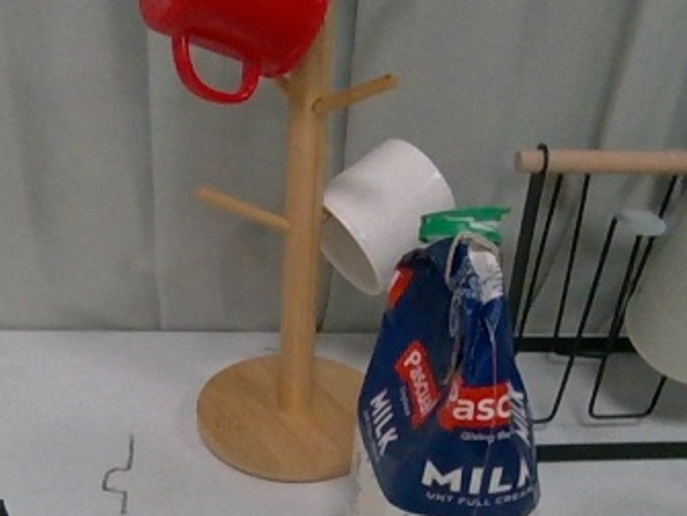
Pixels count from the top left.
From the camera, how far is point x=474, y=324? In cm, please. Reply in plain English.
The range from the camera to point x=474, y=324 is 28.3 cm.
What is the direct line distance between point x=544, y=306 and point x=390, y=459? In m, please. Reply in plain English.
Point x=544, y=306 and point x=390, y=459 sit about 0.331 m from each other.
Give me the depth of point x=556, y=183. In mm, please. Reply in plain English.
From the lens, point x=556, y=183 is about 541 mm away.
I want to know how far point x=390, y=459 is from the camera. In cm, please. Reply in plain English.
From where the picture was taken, point x=390, y=459 is about 31.6 cm away.
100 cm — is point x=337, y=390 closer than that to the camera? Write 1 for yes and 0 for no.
1
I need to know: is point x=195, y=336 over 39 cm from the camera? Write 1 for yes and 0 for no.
1
